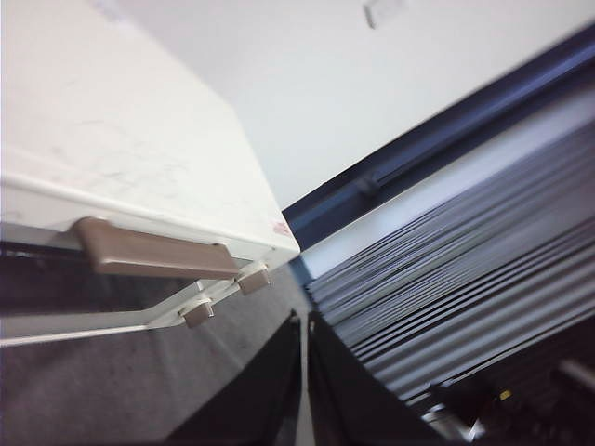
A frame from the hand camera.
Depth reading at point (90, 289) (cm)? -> 30.4
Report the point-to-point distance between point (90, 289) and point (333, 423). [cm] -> 27.7
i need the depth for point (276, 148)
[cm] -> 129.0
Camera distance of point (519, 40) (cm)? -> 132.4
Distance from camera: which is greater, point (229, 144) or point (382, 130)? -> point (382, 130)
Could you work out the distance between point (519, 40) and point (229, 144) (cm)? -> 126.8
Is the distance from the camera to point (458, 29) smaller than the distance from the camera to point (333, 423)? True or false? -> false
